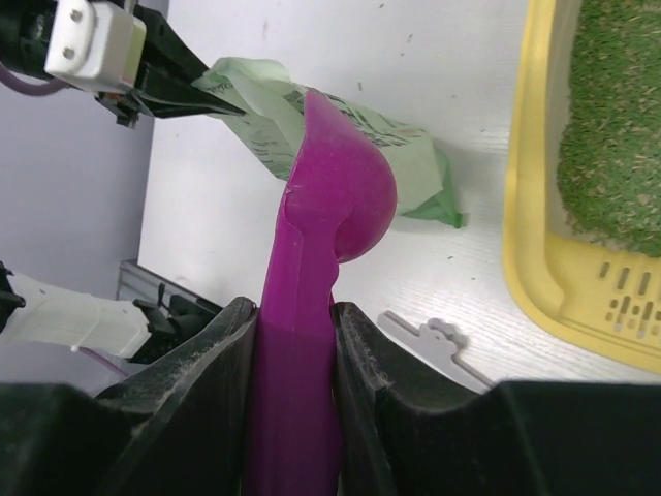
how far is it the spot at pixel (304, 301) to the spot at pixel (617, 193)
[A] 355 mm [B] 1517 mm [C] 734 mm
[A]

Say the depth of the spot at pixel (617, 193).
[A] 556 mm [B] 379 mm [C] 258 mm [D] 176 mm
[B]

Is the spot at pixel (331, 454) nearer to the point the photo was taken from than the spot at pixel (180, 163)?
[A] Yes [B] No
[A]

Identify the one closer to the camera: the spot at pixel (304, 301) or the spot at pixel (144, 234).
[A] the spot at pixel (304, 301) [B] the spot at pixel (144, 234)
[A]

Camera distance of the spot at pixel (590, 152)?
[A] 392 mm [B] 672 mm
[A]

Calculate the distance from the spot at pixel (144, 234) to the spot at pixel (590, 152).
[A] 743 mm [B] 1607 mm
[A]

